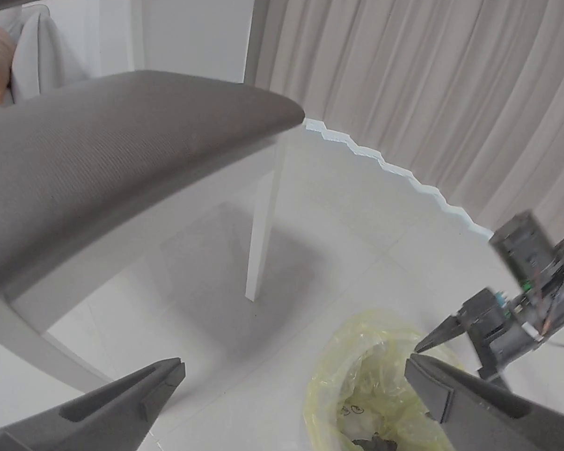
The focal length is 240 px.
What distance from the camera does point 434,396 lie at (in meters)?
0.061

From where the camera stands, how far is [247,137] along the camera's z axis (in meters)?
0.204

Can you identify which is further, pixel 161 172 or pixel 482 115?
pixel 482 115

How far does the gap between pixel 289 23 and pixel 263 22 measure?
0.281m

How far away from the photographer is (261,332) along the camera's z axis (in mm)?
510

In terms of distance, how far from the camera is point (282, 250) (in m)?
0.708

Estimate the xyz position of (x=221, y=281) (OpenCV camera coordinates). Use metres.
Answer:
(-0.152, 0.141, 0.592)

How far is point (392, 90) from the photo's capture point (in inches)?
45.67

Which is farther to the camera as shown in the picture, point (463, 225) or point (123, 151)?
point (463, 225)

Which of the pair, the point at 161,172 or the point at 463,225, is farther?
the point at 463,225

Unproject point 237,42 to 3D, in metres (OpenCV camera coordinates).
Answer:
(-0.355, -1.440, 1.640)

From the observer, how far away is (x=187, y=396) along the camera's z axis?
380 millimetres

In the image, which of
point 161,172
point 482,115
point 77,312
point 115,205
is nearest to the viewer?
point 115,205

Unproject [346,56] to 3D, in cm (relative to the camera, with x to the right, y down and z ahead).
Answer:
(37.3, -100.8, 125.1)

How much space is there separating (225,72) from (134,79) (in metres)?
1.784

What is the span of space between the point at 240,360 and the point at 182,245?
0.359m

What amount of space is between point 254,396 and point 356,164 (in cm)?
117.8

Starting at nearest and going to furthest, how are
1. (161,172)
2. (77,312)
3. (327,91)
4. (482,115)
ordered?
(161,172) → (77,312) → (482,115) → (327,91)

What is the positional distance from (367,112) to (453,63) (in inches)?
21.09

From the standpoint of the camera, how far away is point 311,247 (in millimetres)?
737

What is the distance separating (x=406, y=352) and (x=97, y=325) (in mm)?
612

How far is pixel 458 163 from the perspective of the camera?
105.9cm

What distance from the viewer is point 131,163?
5.36 inches
